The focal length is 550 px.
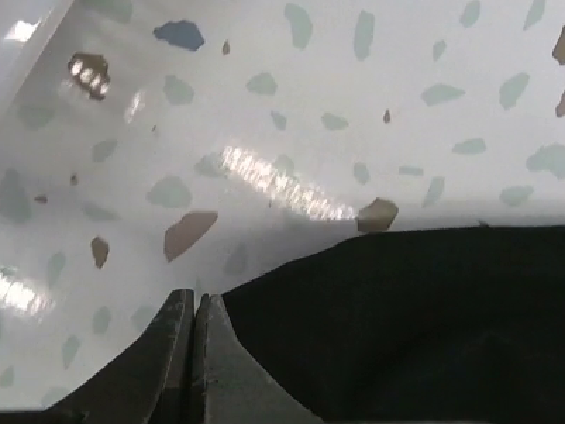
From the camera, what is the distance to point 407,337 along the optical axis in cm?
23.8

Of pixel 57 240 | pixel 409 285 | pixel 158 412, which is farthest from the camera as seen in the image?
pixel 409 285

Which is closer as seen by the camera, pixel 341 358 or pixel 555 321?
pixel 341 358

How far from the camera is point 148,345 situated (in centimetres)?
10.2

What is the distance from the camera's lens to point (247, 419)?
0.07 m

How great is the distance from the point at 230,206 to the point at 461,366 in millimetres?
119

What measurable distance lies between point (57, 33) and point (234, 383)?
0.17 meters

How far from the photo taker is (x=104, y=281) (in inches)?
8.59

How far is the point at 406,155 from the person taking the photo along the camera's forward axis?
23.8cm

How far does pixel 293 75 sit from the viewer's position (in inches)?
8.86

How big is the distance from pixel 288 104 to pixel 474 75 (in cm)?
8.1

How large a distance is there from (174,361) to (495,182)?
0.19 meters

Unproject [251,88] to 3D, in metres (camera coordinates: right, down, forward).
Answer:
(-0.013, -0.050, 0.222)

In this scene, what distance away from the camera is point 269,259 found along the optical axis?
0.23 meters

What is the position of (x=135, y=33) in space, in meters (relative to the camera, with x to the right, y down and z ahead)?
(-0.058, -0.070, 0.211)

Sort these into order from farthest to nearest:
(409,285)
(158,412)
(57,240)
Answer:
(409,285) → (57,240) → (158,412)

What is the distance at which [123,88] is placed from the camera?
21.2 centimetres

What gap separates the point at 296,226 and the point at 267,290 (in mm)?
30

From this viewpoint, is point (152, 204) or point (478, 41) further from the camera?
point (478, 41)

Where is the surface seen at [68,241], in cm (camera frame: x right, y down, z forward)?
(-8.6, 1.2, 21.4)

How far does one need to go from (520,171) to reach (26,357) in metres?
0.22

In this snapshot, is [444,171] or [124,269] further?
[444,171]

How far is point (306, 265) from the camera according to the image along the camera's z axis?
23.0 cm
